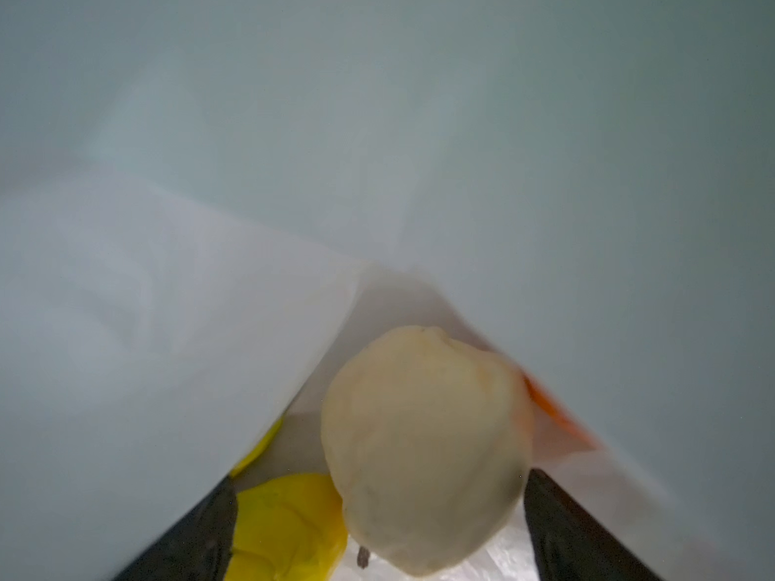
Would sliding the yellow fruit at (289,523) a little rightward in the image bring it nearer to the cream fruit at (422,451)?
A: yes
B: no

A

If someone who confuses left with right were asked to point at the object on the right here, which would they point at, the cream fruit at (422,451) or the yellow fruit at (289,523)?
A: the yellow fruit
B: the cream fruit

A

